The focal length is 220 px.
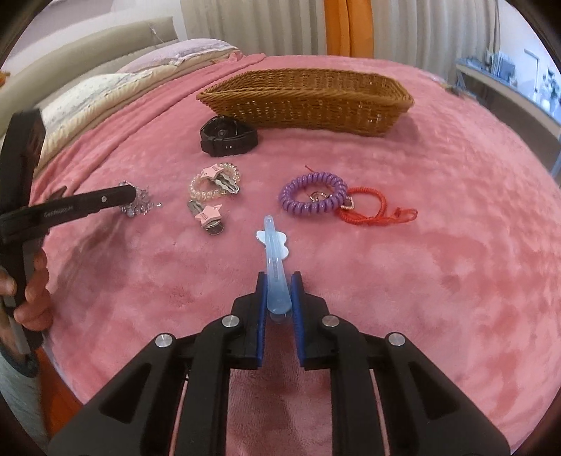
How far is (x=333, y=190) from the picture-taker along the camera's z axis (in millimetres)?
179

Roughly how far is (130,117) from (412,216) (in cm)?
68.2

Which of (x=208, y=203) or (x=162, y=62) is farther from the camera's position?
(x=162, y=62)

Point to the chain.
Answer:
(142, 202)

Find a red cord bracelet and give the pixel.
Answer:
(371, 209)

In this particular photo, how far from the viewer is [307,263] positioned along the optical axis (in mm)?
135

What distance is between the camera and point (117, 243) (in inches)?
6.47

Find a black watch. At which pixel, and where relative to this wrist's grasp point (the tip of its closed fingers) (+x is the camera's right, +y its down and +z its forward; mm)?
(227, 139), offset (-59, -136, 95)

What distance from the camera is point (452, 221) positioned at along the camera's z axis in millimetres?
141

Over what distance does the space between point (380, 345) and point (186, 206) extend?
0.601 ft

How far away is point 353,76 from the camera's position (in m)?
0.297

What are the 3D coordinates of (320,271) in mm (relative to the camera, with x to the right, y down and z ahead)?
(25, 27, 131)

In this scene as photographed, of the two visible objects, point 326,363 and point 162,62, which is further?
point 162,62

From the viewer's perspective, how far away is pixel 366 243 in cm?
14.0

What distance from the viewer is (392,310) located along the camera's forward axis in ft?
0.352

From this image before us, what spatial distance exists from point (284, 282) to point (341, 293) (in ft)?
0.113

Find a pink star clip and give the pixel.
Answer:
(214, 182)

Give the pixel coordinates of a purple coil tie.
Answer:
(312, 196)

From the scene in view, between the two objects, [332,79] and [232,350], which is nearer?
[232,350]

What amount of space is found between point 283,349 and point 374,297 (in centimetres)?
6.0

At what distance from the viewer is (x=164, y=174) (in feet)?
0.759

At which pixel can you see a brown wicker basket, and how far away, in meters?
(304,108), 0.228 meters

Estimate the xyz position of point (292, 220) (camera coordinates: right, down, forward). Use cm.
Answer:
(0.9, -0.6, 16.1)
